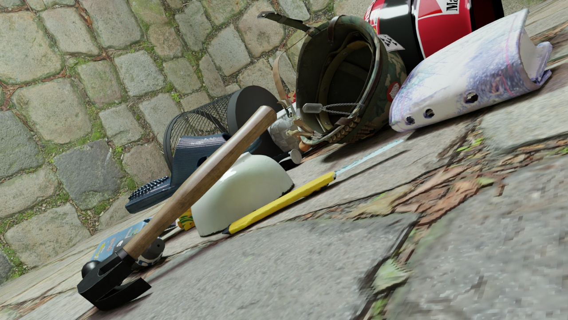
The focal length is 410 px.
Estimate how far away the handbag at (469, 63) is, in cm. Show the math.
Edge pixels: (389, 110), (552, 45)
Actual size ≈ 20.3 cm
Apparent size = √((552 − 389)² + (110 − 45)²) = 175 px
Distance from the camera = focal length × actual size ÷ apparent size = 410 × 20.3 ÷ 175 = 47.6 cm
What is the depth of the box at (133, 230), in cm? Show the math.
Edge pixels: (90, 259), (175, 223)
Actual size ≈ 18.5 cm
Apparent size = √((175 − 90)² + (259 − 223)²) = 92 px
Distance from the camera = focal length × actual size ÷ apparent size = 410 × 18.5 ÷ 92 = 82.4 cm
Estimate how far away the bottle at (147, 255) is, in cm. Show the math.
Edge pixels: (113, 251), (163, 251)
Actual size ≈ 6.9 cm
Apparent size = 163 − 113 = 50 px
Distance from the camera = focal length × actual size ÷ apparent size = 410 × 6.9 ÷ 50 = 56.6 cm
